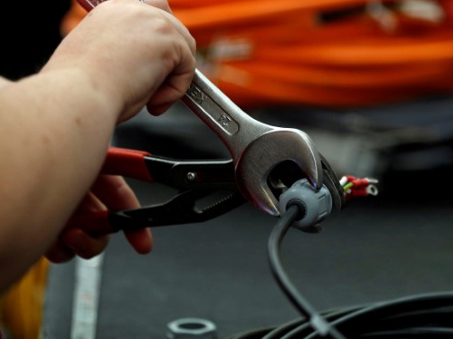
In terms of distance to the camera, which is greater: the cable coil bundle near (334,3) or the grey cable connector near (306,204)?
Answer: It would be the cable coil bundle.
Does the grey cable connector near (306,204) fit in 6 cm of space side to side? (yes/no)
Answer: yes
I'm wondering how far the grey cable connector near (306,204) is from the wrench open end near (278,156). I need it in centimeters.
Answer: Around 4.9 cm, point to point.
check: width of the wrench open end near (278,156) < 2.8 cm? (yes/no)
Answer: no
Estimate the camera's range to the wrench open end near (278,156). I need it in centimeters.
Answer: 92.8 cm from the camera.
